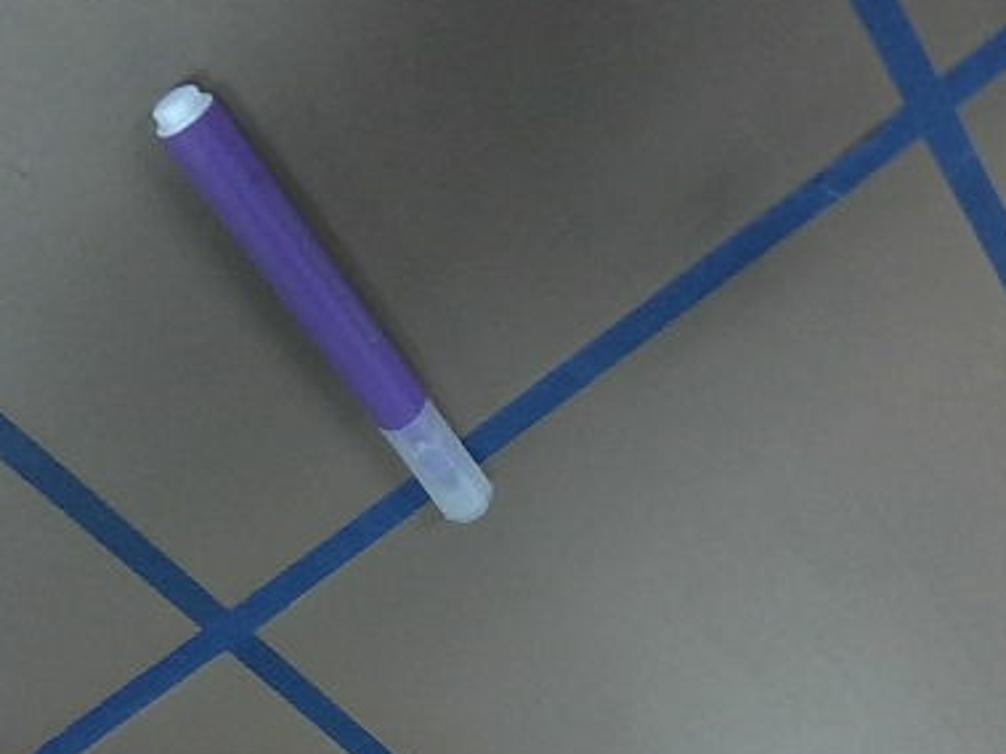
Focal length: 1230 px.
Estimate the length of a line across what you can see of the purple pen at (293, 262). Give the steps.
Actual size ≈ 13.7 cm
Endpoints: (170, 92), (476, 516)
Size in pixels = sqrt((476 - 170)^2 + (516 - 92)^2) = 523 px
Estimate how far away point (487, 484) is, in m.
0.347
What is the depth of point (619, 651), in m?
0.389
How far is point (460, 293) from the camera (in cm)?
32.0
